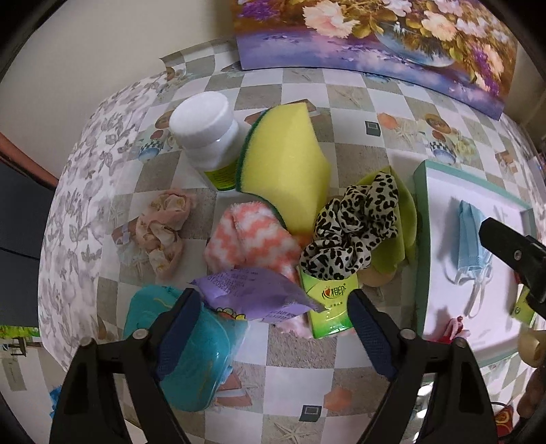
<question>checking depth order, the teal box @ column 191, row 362 or the leopard scrunchie @ column 355, row 232 nearer the camera?</question>
<answer>The teal box.</answer>
<question>checking depth order, the purple packet @ column 253, row 294 or the green cloth @ column 406, row 219 nearer the camera?</question>
<answer>The purple packet.</answer>
<question>checking depth order, pixel column 338, row 256 or the green tissue pack @ column 329, row 307 nearer the camera?</question>
<answer>Pixel column 338, row 256.</answer>
<question>checking depth order, pixel column 419, row 178 or pixel column 139, row 275 nearer the camera?</question>
<answer>Pixel column 419, row 178.</answer>
<question>checking depth order, pixel column 190, row 135 or pixel column 356, row 302 nearer the camera?</question>
<answer>Pixel column 356, row 302.</answer>
